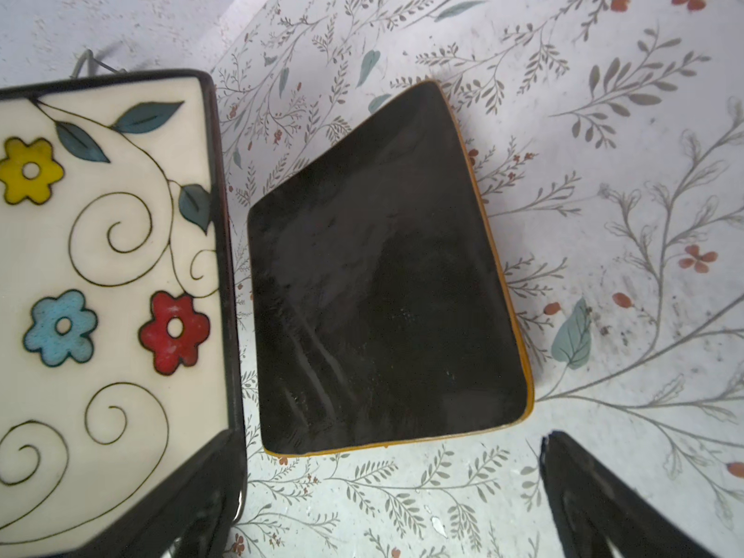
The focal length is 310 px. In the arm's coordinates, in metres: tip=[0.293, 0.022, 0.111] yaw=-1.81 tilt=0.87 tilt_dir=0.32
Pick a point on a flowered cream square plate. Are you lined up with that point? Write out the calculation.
Flowered cream square plate: at (95, 373)
Where the gripper would land if it went straight down: (476, 408)
Offset right in the image: about -0.152 m
Offset up in the image: about 0.019 m
Image right, in the arm's axes = (cos(yaw), sin(yaw)) = (cos(-1.81), sin(-1.81)) = (-0.237, -0.972)
Image up, in the arm's axes = (-sin(yaw), cos(yaw)) = (0.972, -0.237)
Move = offset right * image right + offset up * image up = -0.152 * (-0.237, -0.972) + 0.019 * (0.972, -0.237) = (0.054, 0.143) m
New position = tip + move = (0.293, 0.022) + (0.054, 0.143) = (0.347, 0.165) m
Distance to move = sqrt(0.054^2 + 0.143^2) = 0.153 m
Lined up (within 0.02 m)? 0.153 >= 0.02, so no
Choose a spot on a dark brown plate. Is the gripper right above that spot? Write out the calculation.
Dark brown plate: at (393, 357)
Where the gripper would land if it went straight down: (476, 408)
Offset right in the image: about -0.056 m
Offset up in the image: about 0.023 m
Image right, in the arm's axes = (cos(yaw), sin(yaw)) = (cos(-1.81), sin(-1.81)) = (-0.237, -0.972)
Image up, in the arm's axes = (-sin(yaw), cos(yaw)) = (0.972, -0.237)
Move = offset right * image right + offset up * image up = -0.056 * (-0.237, -0.972) + 0.023 * (0.972, -0.237) = (0.036, 0.049) m
New position = tip + move = (0.293, 0.022) + (0.036, 0.049) = (0.329, 0.071) m
Distance to move = sqrt(0.036^2 + 0.049^2) = 0.061 m
Lined up (within 0.02 m)? 0.061 >= 0.02, so no
